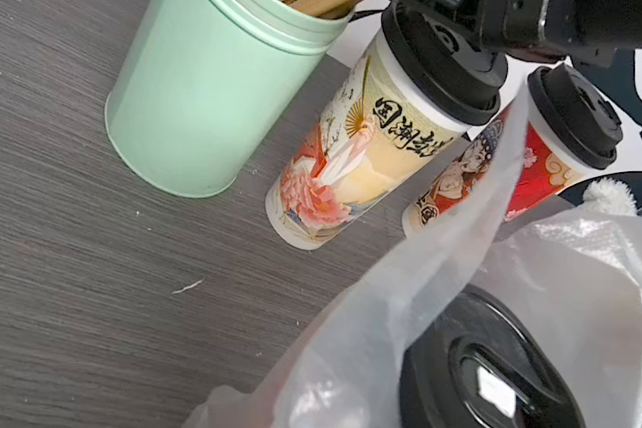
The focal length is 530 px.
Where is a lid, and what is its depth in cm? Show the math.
Location: (459, 74)
Opposite edges: (385, 40), (498, 97)
Apparent span = √((498 − 385)² + (97 − 40)²) = 127 px
True span ≈ 7.1 cm
Distance = focal length × true span / apparent span = 530 × 7.1 / 127 = 29.6 cm
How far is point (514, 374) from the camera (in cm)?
17.3
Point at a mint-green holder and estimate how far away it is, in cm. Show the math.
Location: (222, 58)
Opposite edges: (145, 12), (306, 78)
Apparent span = √((306 − 145)² + (78 − 12)²) = 174 px
True span ≈ 9.5 cm
Distance = focal length × true span / apparent span = 530 × 9.5 / 174 = 28.9 cm
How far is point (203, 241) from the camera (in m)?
0.363
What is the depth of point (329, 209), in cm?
36.7
